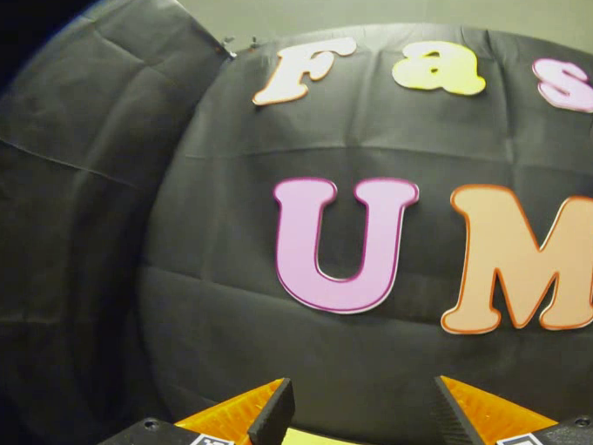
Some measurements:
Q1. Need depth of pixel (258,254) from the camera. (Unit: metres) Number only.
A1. 0.59

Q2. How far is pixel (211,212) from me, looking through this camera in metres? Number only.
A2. 0.70

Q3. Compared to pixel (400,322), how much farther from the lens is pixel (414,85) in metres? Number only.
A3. 0.16

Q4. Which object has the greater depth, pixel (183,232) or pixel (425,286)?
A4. pixel (183,232)

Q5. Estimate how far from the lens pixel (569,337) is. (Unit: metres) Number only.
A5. 0.25

